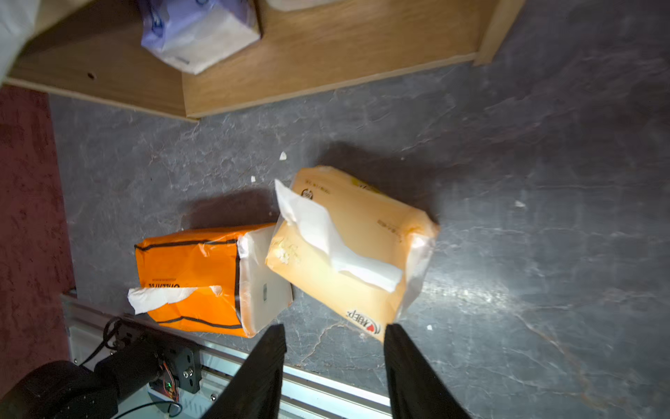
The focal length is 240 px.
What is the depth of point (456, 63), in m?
0.19
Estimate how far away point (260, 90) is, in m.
0.24
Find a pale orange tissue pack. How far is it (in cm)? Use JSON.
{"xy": [373, 243], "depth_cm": 16.9}
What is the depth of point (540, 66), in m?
0.17
